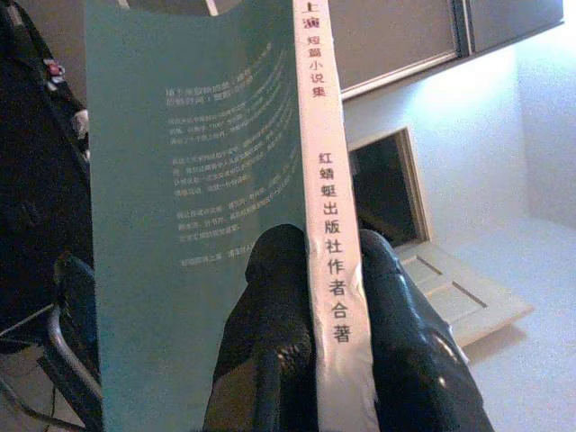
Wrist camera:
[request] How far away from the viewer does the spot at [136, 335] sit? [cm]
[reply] 12.8 centimeters
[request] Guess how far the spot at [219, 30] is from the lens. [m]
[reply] 0.154 meters
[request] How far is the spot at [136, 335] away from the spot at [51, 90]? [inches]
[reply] 33.6 inches
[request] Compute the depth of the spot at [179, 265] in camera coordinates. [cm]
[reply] 13.4 centimeters
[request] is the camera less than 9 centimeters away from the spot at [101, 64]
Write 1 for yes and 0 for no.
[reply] 0
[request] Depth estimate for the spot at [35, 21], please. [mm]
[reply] 860 millimeters
